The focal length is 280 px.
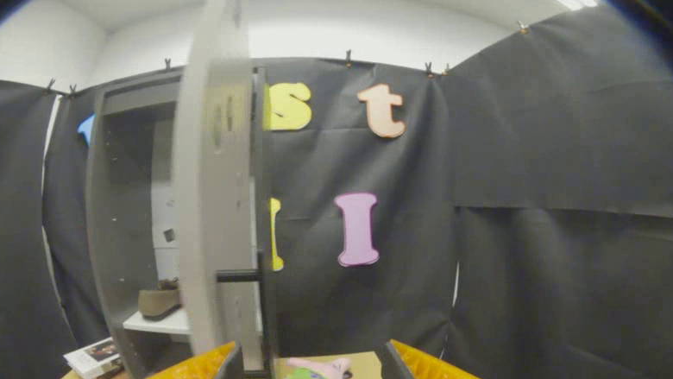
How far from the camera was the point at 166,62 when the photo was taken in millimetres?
995

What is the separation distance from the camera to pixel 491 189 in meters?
0.949

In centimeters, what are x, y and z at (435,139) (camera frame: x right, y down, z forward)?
(42.0, -26.1, 115.4)

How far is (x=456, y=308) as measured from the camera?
104.6 cm

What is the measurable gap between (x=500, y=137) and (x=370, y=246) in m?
0.693

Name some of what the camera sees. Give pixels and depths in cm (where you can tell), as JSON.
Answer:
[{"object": "grey flat-panel shoe cabinet door", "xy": [213, 208]}, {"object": "brown low shoe", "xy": [159, 300], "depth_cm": 51.2}, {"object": "grey open-fronted shoe cabinet", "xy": [118, 217], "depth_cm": 53.5}, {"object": "black bar handle", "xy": [261, 303]}]

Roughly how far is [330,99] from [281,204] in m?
0.523

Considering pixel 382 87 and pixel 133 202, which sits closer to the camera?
pixel 133 202

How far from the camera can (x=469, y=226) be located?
1.046 metres

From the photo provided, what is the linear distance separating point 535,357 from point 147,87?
1.360m

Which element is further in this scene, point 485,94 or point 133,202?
point 485,94

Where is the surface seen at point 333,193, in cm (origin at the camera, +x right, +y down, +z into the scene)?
(-1.1, 1.7, 105.5)

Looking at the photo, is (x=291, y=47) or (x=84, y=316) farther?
(x=291, y=47)

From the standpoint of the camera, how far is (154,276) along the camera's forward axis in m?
0.674

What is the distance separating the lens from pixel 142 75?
2.998 ft

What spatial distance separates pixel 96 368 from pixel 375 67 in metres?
1.653

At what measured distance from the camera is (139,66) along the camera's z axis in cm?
99.9

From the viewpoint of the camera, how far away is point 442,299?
42.57 inches
